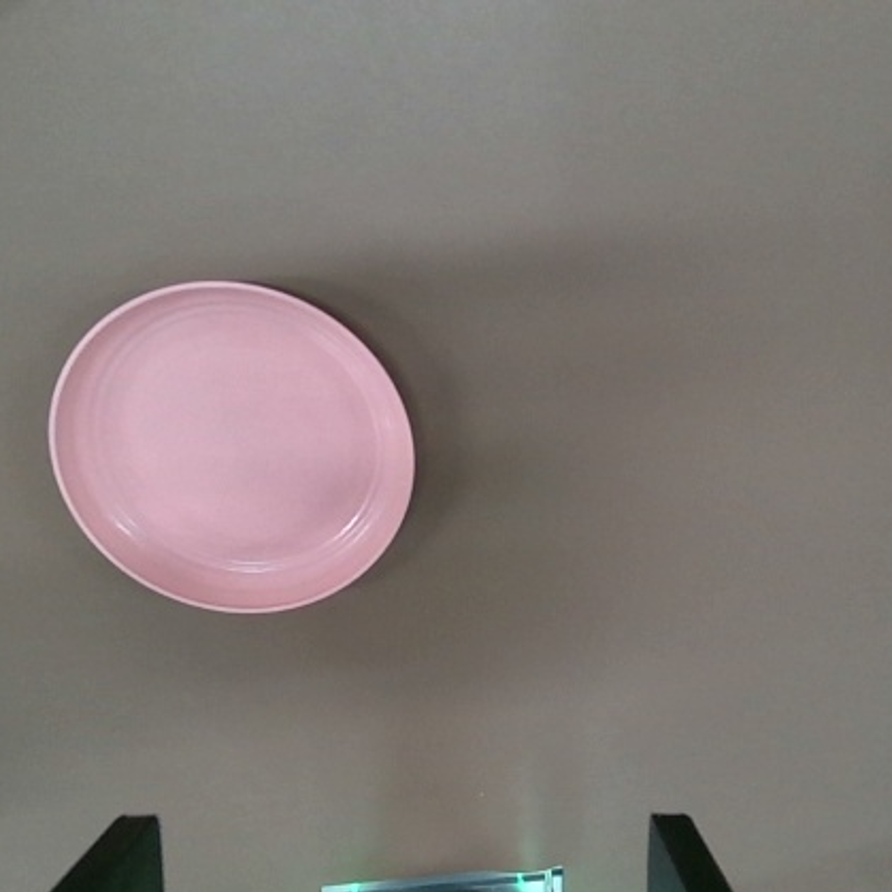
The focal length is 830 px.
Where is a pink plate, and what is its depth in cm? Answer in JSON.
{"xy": [233, 456], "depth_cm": 47.7}
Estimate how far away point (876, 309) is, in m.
0.464
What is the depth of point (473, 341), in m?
0.457
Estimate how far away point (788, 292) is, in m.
0.456
